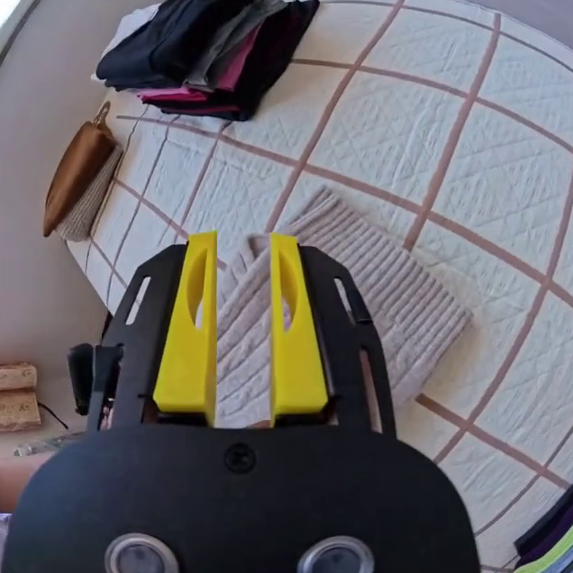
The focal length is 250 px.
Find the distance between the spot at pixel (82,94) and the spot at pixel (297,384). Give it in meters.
~1.160m.

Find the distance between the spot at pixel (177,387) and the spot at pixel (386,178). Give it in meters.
~0.299m.

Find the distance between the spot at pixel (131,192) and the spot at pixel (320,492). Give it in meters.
~0.645m.

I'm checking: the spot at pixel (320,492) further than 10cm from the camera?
No.

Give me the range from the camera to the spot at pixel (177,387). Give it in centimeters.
~6.2cm.

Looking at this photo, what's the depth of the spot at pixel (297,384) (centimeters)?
~6.8cm.

